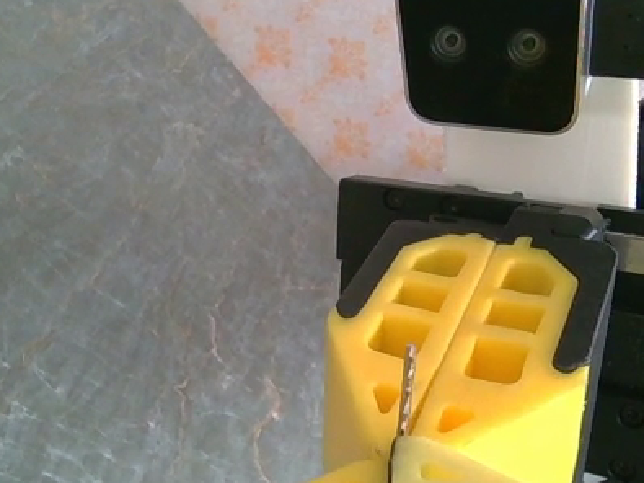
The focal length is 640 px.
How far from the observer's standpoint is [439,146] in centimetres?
74.2

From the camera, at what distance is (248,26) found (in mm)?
778

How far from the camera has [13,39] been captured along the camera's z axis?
0.517 meters

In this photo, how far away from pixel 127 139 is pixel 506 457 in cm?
49.7

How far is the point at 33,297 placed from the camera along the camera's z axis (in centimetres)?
40.0

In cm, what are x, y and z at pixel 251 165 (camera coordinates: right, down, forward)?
(-6.9, -7.6, 65.3)

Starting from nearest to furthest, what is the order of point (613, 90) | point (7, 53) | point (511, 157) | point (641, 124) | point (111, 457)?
point (613, 90) → point (511, 157) → point (641, 124) → point (111, 457) → point (7, 53)

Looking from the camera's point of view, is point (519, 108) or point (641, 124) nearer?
point (519, 108)

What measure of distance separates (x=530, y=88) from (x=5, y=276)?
0.349 meters

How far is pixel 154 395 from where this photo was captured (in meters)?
0.419

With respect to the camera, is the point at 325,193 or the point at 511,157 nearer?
the point at 511,157

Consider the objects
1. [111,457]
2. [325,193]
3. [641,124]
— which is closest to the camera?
[641,124]

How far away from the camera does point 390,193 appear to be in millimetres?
170

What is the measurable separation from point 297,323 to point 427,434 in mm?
466

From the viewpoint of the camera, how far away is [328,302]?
2.015ft

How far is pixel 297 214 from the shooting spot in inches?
26.09

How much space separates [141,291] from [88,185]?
0.296ft

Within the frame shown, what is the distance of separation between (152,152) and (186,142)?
5.0cm

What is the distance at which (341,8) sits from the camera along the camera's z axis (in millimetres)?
728

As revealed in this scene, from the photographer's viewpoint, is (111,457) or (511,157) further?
(111,457)

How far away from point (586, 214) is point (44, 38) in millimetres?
516

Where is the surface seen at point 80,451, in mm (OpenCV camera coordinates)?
(-132, 115, 365)

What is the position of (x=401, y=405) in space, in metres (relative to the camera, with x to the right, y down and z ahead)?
(0.013, 0.026, 0.102)
